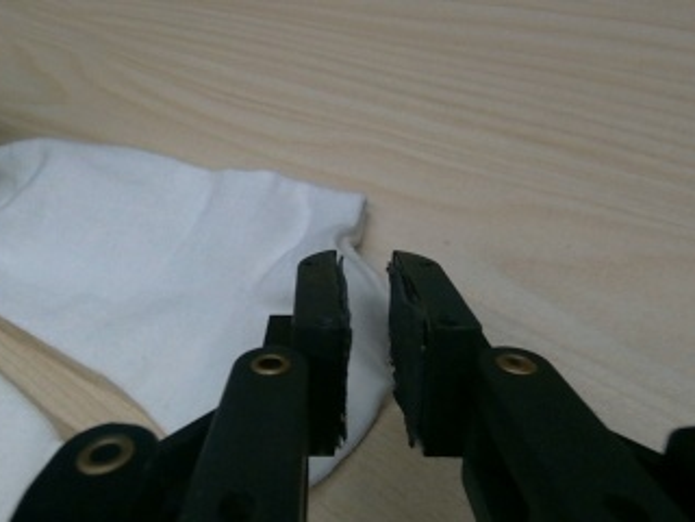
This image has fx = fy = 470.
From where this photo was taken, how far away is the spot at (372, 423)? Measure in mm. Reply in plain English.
From where the picture was taken, the spot at (372, 423) is about 112 millimeters away.
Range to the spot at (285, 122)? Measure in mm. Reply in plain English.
The estimated depth of the spot at (285, 122) from the camera is 185 millimeters.
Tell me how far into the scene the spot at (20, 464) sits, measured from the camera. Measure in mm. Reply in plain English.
The spot at (20, 464) has a depth from the camera of 124 millimeters.
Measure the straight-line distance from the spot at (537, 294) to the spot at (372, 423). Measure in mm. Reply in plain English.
The spot at (537, 294) and the spot at (372, 423) sit about 61 millimeters from each other.
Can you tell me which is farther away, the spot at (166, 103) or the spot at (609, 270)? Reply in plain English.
In this photo, of the spot at (166, 103) and the spot at (609, 270), the more distant one is the spot at (166, 103).
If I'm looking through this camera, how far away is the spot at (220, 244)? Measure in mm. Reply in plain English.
The spot at (220, 244) lies at roughly 157 millimeters from the camera.
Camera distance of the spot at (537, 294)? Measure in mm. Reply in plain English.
The camera sees the spot at (537, 294) at a depth of 136 millimeters.
